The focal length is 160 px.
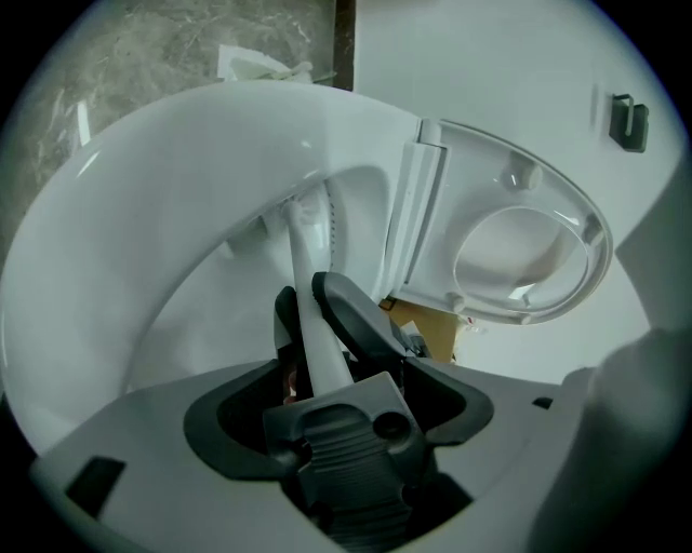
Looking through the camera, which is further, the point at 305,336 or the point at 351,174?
the point at 351,174

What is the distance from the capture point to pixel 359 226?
10.84 inches

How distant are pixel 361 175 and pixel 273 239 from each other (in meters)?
0.26

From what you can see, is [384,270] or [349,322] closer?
[349,322]

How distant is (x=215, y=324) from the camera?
0.24 meters

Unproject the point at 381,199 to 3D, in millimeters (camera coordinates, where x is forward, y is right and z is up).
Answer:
(215, 50, 112)

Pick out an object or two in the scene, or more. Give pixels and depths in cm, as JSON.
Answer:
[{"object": "handle", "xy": [313, 323], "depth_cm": 11.3}]

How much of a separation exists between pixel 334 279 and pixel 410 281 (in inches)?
13.79

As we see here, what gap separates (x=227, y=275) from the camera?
0.29 meters

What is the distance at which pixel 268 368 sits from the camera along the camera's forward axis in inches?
3.93

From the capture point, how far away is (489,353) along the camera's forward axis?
621 millimetres

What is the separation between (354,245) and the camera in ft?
1.01

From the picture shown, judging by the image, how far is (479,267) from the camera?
1.100 ft

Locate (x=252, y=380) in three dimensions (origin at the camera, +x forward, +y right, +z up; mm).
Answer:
(85, -58, -64)

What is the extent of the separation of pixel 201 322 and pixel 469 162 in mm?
506

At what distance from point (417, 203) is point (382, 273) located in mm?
148

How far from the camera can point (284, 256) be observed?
0.36 m

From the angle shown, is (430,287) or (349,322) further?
(430,287)
